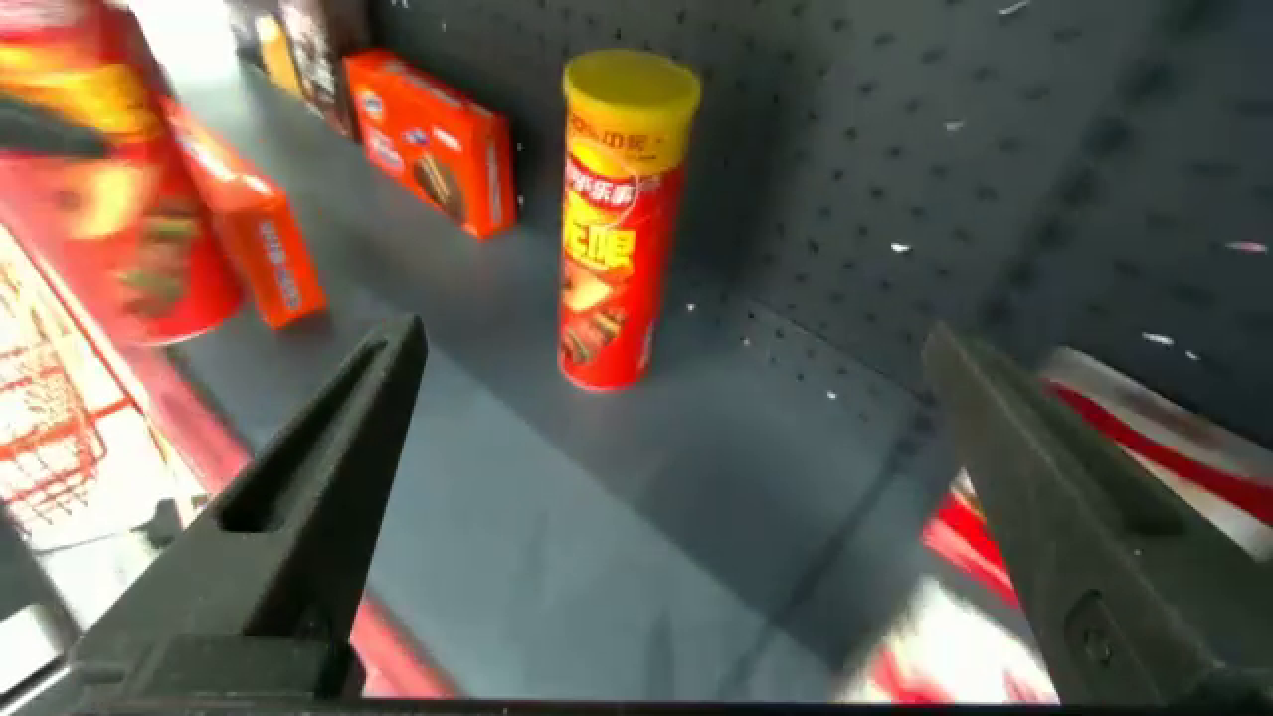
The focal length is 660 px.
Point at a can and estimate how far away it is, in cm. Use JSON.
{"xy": [633, 92], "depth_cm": 30.7}
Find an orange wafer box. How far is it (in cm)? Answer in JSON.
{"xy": [434, 138], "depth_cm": 50.6}
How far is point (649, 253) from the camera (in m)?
0.360
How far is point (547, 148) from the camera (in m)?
0.503
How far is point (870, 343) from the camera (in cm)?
39.7
